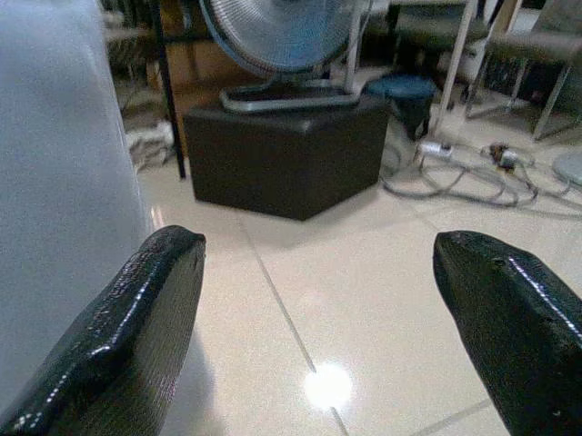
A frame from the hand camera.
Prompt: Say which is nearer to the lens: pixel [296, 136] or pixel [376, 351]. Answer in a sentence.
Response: I'd say pixel [376, 351].

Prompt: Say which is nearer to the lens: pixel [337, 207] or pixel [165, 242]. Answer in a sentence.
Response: I'd say pixel [165, 242].

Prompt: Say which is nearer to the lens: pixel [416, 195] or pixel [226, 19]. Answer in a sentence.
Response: I'd say pixel [226, 19].

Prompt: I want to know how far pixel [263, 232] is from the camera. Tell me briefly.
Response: 101.6 cm.

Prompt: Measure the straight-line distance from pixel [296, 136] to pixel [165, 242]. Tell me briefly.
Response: Best guess: 85.9 cm.

